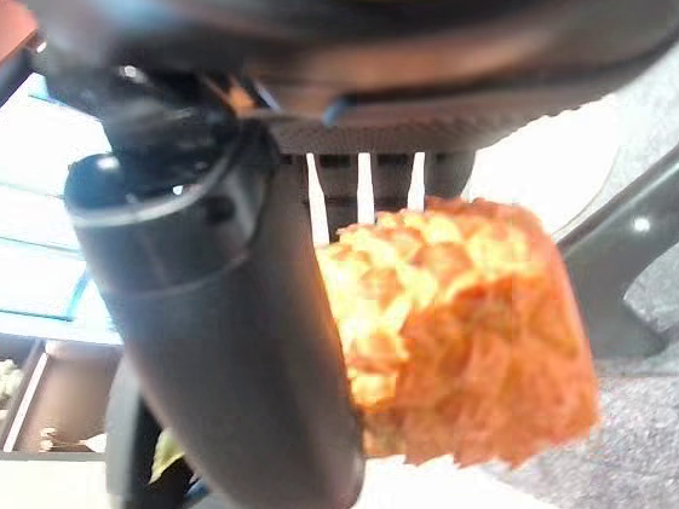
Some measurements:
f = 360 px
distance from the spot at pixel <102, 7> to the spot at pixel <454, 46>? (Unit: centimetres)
4.2cm
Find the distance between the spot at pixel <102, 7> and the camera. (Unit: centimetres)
4.4cm
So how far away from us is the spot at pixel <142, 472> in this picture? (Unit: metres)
0.149m
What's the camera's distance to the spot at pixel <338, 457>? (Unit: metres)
0.081m
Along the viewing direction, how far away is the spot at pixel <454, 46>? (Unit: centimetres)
4.5cm
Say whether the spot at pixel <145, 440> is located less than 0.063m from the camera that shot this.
no
